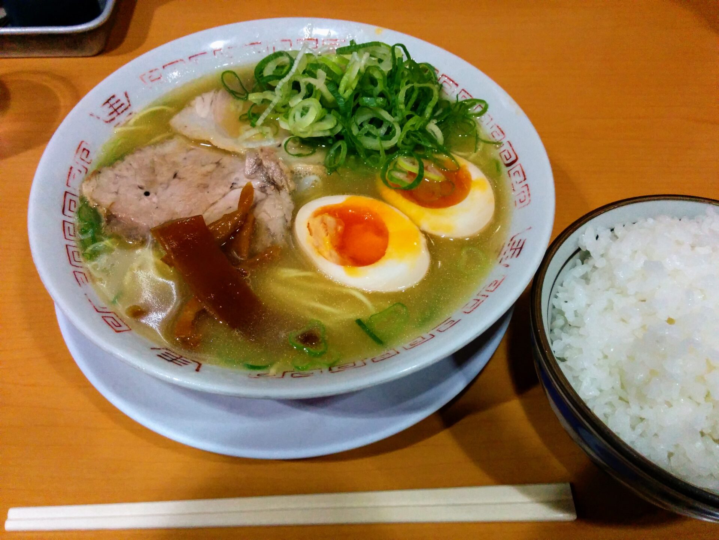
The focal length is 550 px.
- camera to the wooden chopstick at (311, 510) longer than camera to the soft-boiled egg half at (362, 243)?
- No.
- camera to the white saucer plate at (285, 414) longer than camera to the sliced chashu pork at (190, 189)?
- No.
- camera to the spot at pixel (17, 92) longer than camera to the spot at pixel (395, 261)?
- Yes.
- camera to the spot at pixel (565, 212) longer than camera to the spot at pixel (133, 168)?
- Yes.
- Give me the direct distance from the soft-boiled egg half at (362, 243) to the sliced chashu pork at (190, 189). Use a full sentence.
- Going straight from the soft-boiled egg half at (362, 243) to the sliced chashu pork at (190, 189) covers 7.8 centimetres.
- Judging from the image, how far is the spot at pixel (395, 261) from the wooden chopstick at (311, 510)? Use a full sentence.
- A straight line from the spot at pixel (395, 261) to the wooden chopstick at (311, 510) would be 9.7 centimetres long.
